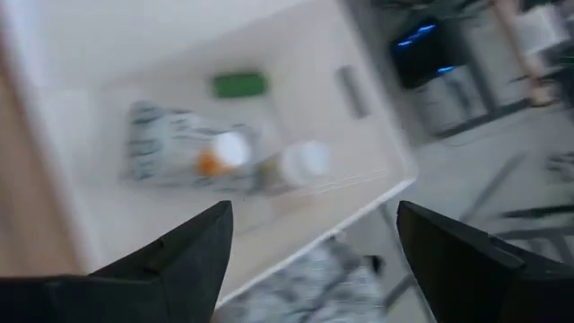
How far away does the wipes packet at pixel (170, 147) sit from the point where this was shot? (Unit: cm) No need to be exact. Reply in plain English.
The z-distance from the camera to the wipes packet at pixel (170, 147) is 38 cm.
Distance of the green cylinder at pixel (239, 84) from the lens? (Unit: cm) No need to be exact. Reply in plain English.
The green cylinder at pixel (239, 84) has a depth from the camera of 51 cm.
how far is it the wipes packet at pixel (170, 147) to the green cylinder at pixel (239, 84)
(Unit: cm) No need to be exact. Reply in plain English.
Measured in 3D, the distance from the wipes packet at pixel (170, 147) to the green cylinder at pixel (239, 84) is 18 cm.
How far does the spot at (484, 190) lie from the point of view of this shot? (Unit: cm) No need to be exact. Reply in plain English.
From the viewpoint of this photo, the spot at (484, 190) is 313 cm away.
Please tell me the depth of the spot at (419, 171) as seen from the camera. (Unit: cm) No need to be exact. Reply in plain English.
From the lens, the spot at (419, 171) is about 248 cm away.
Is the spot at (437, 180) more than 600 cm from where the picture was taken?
no
